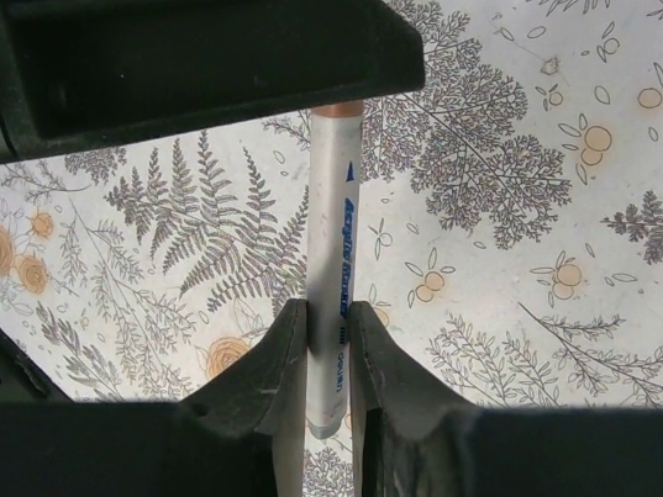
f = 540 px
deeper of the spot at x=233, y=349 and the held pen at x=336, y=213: the spot at x=233, y=349
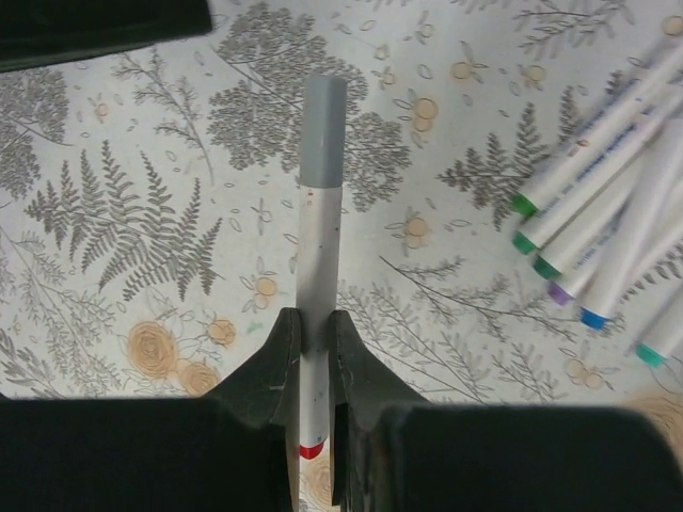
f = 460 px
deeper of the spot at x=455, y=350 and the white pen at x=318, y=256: the spot at x=455, y=350
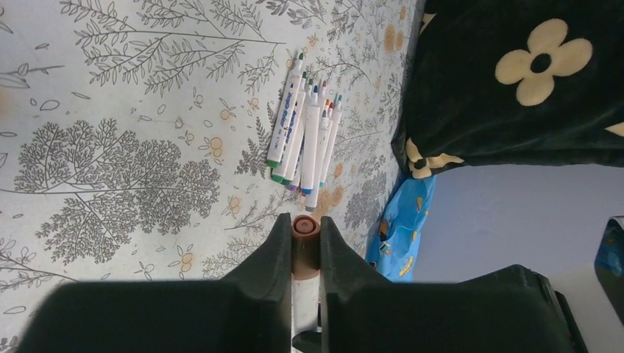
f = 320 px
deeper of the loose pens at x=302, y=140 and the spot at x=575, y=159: the spot at x=575, y=159
